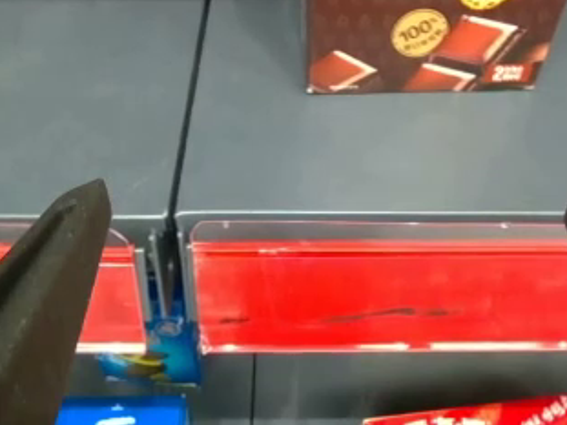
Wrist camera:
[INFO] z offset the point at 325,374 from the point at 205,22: 323 millimetres.
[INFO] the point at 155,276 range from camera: 203 millimetres.
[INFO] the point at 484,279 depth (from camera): 194 millimetres.
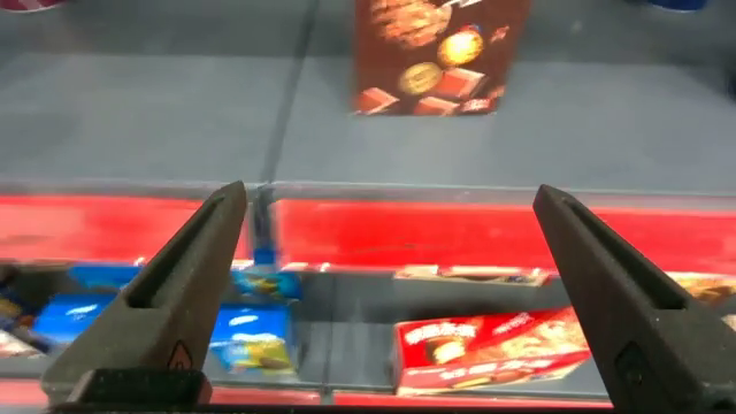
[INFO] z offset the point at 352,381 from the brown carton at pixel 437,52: 323 millimetres.
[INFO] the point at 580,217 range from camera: 105 millimetres.
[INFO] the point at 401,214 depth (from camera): 199 millimetres.
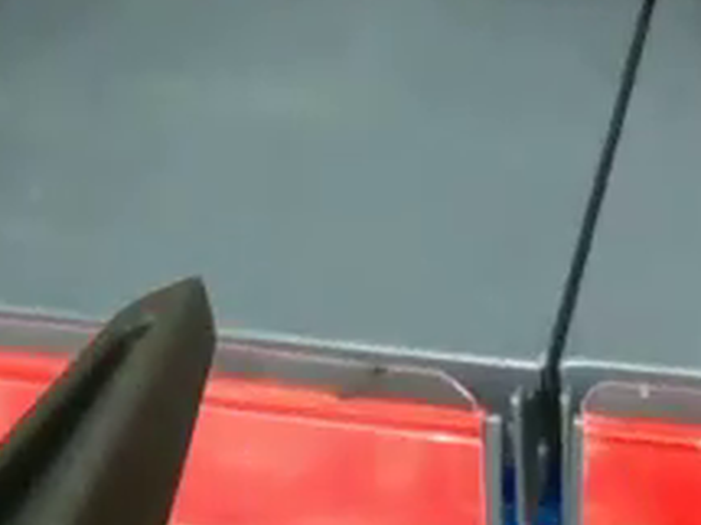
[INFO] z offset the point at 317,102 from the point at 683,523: 93 millimetres.
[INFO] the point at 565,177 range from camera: 239 millimetres.
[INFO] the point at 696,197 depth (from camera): 225 millimetres.
